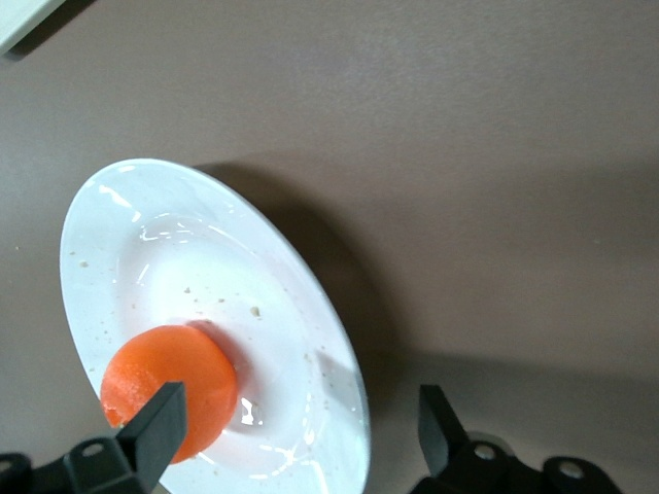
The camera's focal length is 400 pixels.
**On a round trip from its current spot to the orange at (166, 354) and back, does the gripper's return leg head left in the camera view?**
no

**Pulling the plate at (163, 246) toward the side edge of the photo it's closest to: right or left?**
left

